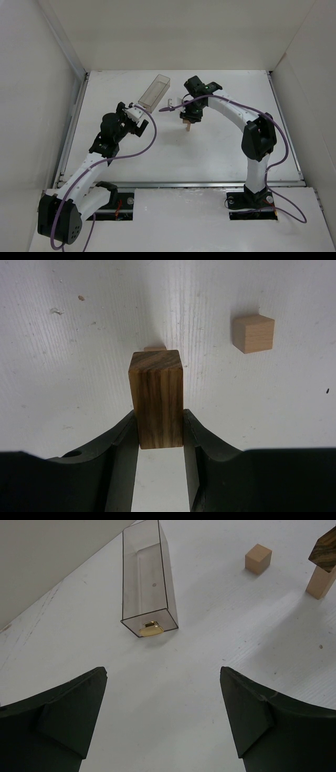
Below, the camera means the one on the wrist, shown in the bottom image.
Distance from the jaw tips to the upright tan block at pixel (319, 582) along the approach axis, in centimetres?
17 centimetres.
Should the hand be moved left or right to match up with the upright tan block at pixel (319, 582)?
Right.
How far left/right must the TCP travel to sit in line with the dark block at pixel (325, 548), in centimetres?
Right by 17 centimetres.
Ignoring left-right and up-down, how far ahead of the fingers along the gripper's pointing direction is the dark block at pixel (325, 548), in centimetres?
14 centimetres.
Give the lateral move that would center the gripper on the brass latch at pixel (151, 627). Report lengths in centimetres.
Left by 2 centimetres.
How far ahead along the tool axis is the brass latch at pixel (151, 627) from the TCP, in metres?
0.15 metres.
